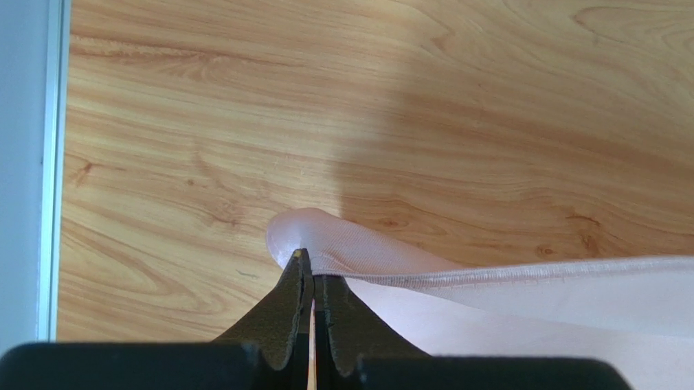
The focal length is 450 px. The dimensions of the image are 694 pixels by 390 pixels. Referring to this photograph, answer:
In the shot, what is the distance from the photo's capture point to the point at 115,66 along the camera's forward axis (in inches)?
9.41

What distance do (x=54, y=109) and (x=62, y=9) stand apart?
5.8 centimetres

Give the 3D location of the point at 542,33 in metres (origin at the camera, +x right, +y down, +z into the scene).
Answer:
(0.085, -0.070, 0.201)

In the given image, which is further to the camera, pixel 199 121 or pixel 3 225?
pixel 3 225

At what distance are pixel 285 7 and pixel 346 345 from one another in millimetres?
187

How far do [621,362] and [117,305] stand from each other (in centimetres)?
28.4

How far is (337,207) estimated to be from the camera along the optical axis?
0.764 ft

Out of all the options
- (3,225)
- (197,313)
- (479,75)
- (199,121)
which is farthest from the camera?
(3,225)

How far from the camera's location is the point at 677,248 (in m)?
0.21

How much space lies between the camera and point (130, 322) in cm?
27.2

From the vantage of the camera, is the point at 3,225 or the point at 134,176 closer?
the point at 134,176

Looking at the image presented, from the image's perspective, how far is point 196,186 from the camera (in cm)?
24.5

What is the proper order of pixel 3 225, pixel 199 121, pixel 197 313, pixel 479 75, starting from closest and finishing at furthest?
pixel 479 75
pixel 199 121
pixel 197 313
pixel 3 225

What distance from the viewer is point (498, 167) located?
0.21 meters

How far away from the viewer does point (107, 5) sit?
0.23m

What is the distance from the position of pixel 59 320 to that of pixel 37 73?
0.16 metres

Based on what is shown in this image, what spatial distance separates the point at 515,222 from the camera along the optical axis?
0.22m

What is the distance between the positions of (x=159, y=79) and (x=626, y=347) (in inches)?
10.79

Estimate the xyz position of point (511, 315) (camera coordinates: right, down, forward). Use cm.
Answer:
(8.3, 6.1, 23.0)

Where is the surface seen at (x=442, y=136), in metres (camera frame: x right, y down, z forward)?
(0.045, -0.028, 0.217)

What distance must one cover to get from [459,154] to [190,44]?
0.15 m

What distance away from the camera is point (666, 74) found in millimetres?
196

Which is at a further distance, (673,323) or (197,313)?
(197,313)
